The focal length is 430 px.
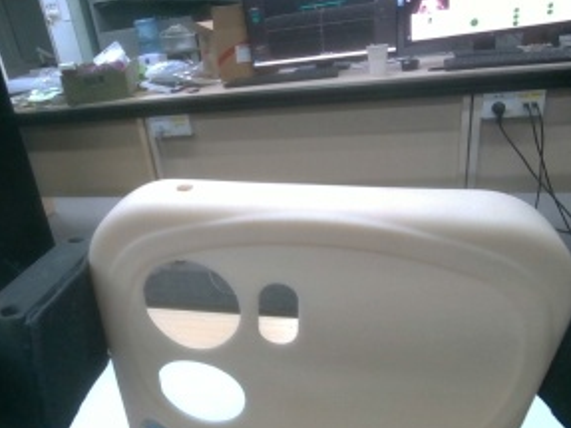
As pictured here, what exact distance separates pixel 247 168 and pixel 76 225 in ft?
4.263

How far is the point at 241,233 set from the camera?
0.071 m

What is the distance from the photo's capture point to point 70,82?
64.57 inches

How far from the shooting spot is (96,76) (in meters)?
1.662

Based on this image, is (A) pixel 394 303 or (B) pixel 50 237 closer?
(A) pixel 394 303

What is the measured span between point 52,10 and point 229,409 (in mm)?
5456

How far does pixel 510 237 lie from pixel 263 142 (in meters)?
1.617

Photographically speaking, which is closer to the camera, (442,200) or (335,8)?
(442,200)

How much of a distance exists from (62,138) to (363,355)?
1.999 meters

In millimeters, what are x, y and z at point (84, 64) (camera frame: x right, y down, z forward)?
(-789, -585, 1649)

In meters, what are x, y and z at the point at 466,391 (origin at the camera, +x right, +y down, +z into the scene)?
(0.031, 0.030, 0.075)

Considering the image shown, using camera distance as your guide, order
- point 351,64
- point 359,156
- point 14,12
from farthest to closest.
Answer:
point 14,12
point 351,64
point 359,156

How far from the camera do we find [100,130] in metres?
1.738

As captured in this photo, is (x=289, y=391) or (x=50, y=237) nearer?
(x=289, y=391)

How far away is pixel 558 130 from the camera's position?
140.8 centimetres

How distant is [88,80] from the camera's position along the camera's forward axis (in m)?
1.657

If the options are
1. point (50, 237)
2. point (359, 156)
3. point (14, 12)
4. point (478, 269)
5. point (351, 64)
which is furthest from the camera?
point (14, 12)

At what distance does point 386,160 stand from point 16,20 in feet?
14.556

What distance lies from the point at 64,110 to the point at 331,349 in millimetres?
1752

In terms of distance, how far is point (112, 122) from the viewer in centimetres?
171.1

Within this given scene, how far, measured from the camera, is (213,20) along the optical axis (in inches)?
69.05

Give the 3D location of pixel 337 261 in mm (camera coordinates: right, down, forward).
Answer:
(8, 8, 70)

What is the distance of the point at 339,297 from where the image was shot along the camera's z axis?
7.2 cm
